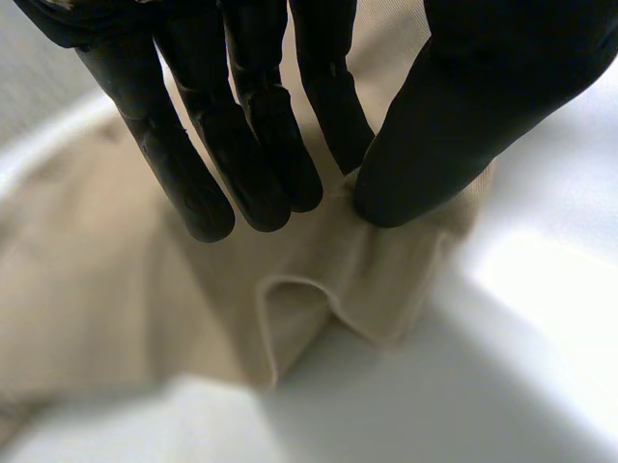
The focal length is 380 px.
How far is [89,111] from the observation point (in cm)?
57.0

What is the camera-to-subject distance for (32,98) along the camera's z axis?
2.148 ft

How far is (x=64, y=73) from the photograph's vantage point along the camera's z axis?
2.169ft

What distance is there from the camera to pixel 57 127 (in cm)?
58.1

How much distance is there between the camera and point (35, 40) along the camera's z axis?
622mm

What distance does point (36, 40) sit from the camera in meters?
0.62

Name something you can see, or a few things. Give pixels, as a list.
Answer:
- tan cloth (319, 290)

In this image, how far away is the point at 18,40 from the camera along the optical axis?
0.61m
